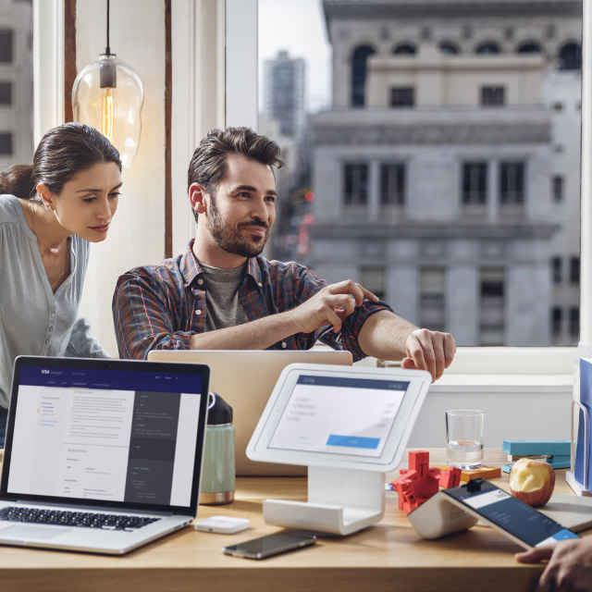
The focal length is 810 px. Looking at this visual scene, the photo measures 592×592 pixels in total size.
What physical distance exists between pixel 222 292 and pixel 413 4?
3.48 meters

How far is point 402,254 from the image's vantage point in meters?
8.02

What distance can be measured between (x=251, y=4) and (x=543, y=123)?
17.6 feet

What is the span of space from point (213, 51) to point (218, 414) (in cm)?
184

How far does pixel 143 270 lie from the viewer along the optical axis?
214cm

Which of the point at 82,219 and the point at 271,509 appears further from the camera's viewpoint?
the point at 82,219

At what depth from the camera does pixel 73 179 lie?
81.3 inches

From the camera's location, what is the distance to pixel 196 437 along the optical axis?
1.20 metres

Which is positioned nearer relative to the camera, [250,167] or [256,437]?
[256,437]

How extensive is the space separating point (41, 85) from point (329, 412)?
2023 mm

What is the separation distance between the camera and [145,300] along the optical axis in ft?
6.73

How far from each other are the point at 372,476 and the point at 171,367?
342 mm

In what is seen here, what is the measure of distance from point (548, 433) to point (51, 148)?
5.92 ft

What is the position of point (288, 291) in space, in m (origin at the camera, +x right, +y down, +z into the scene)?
(-0.02, -0.01, 2.26)

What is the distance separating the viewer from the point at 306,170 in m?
3.84

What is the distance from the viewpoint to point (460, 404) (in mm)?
2709

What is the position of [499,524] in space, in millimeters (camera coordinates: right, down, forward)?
(273, 307, 1091)

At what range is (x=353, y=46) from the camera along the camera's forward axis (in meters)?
6.60

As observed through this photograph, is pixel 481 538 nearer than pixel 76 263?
Yes

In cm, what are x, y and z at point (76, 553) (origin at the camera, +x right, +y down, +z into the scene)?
(-29, 34, 107)

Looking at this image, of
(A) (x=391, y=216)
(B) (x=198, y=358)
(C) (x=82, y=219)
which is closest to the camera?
(B) (x=198, y=358)

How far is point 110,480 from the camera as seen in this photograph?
1.22 meters

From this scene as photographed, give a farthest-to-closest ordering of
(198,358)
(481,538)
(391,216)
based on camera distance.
(391,216), (198,358), (481,538)
